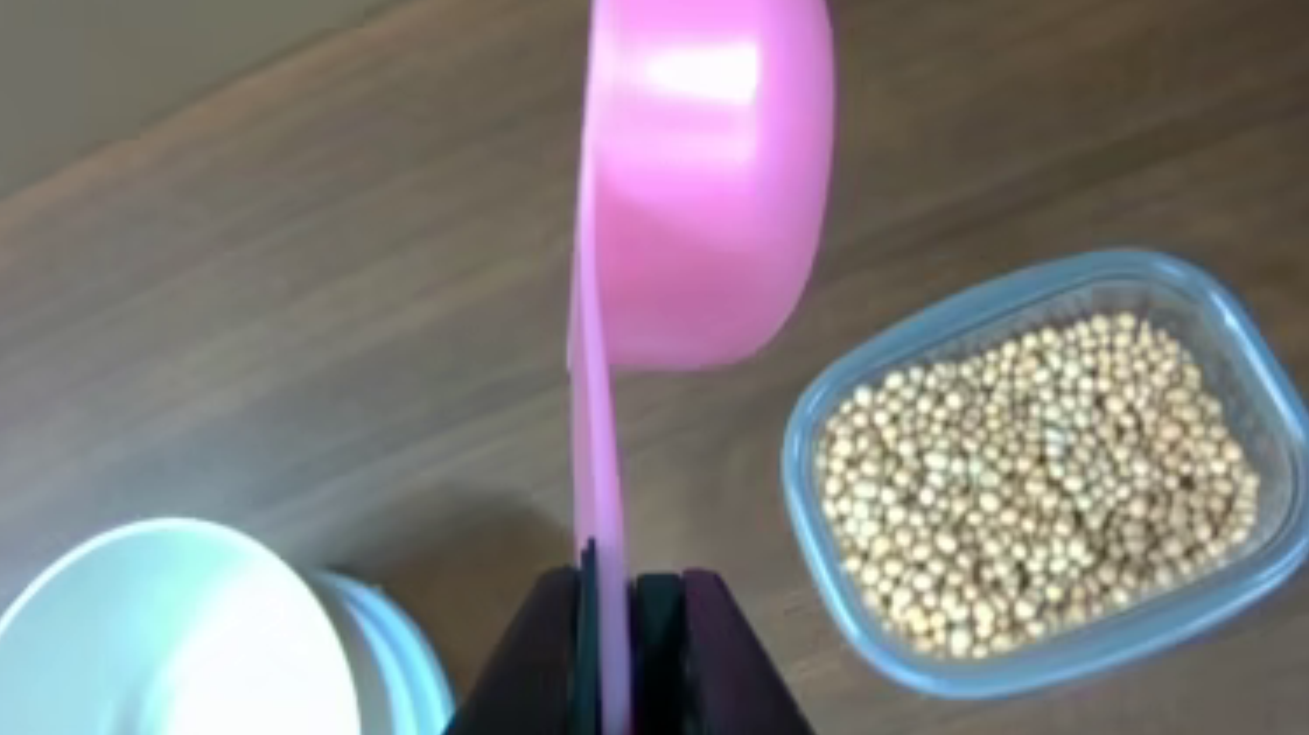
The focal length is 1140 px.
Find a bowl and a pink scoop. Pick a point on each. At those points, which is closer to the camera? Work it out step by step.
Bowl: pixel (1107, 281), depth ≈ 38.1 cm
Pink scoop: pixel (708, 22), depth ≈ 12.8 cm
Compare the depths: 12.8 < 38.1
Answer: pink scoop
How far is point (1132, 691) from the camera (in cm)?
39.5
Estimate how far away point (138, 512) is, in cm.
53.5
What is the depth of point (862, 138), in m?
0.500
